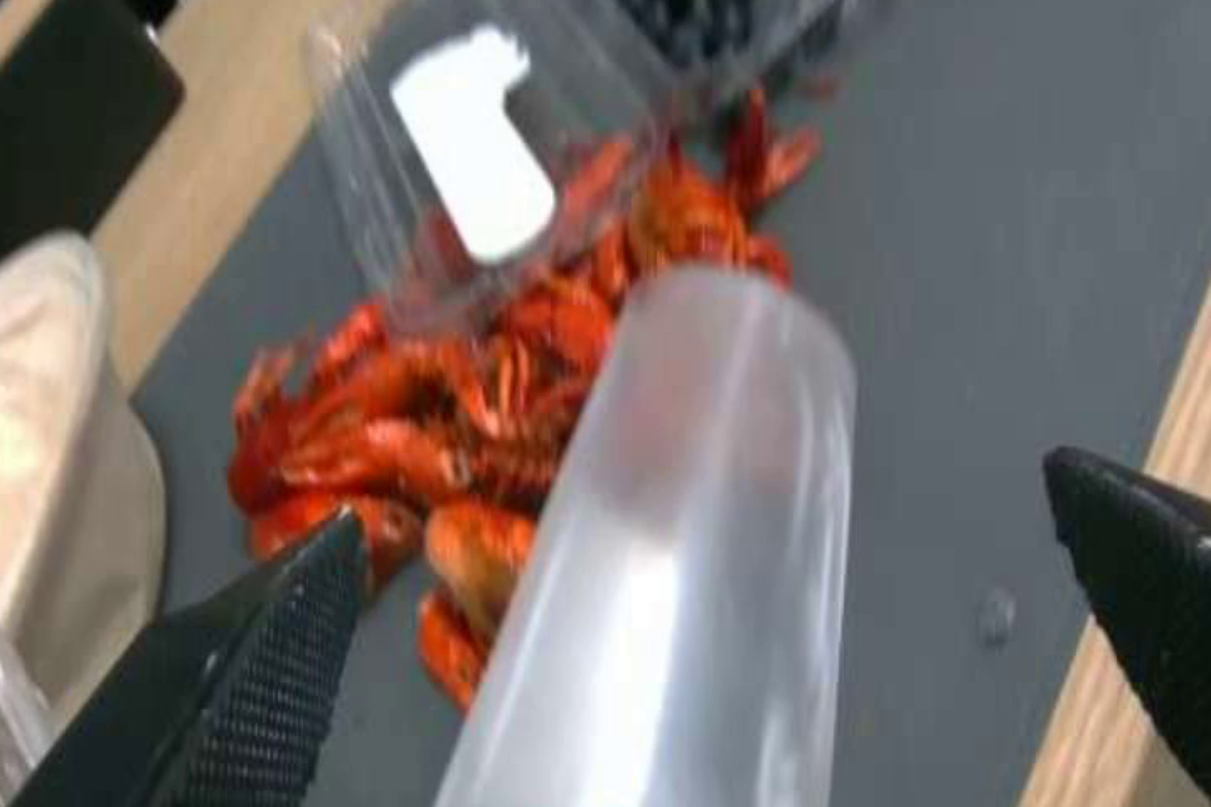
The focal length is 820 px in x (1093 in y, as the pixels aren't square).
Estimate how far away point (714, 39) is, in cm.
27.9
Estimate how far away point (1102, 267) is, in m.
0.21
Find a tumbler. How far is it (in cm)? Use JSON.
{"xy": [664, 630], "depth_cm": 13.5}
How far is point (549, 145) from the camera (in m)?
0.28
